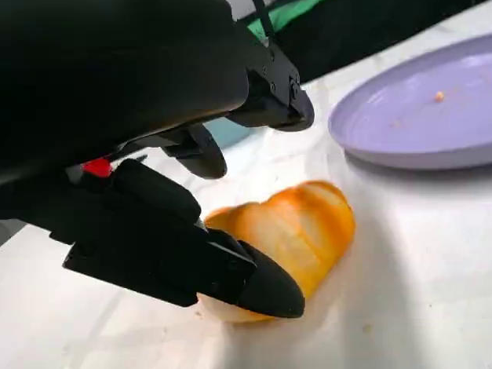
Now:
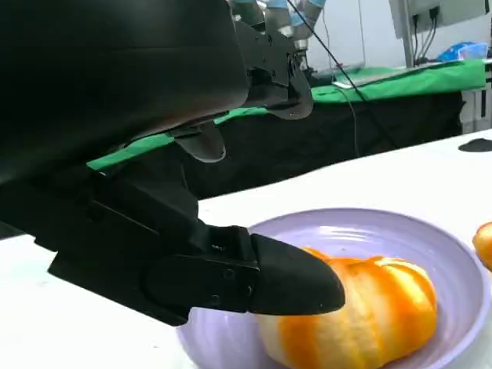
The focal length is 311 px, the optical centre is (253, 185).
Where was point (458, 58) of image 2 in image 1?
out of view
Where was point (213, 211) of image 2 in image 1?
[325, 86]
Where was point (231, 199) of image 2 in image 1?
[340, 74]
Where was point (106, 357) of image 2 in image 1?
[276, 183]
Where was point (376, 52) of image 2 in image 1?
out of view
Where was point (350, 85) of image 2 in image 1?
out of view
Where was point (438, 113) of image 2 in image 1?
out of view
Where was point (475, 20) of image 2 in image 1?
out of view
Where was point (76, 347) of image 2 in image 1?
[249, 184]
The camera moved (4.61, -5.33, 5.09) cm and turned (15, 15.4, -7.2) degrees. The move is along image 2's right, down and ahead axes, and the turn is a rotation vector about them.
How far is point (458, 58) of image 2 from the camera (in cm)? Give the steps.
In image 1: out of view, so can't triangulate
Estimated depth ~ 102.8 cm
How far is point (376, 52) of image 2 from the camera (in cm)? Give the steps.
In image 1: out of view, so can't triangulate
Estimated depth ~ 195.3 cm
